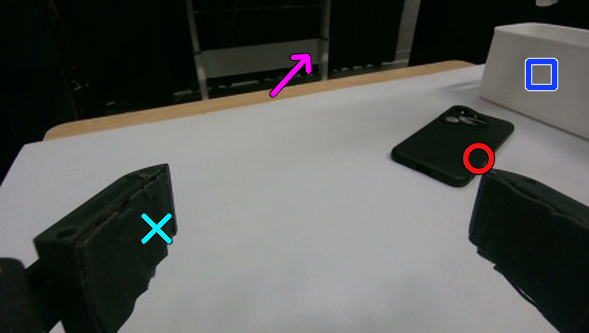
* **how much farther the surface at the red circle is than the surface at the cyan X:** 0.212 meters
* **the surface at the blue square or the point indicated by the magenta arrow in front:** The surface at the blue square
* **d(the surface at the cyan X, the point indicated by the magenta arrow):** 1.894 meters
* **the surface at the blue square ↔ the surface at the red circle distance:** 0.171 meters
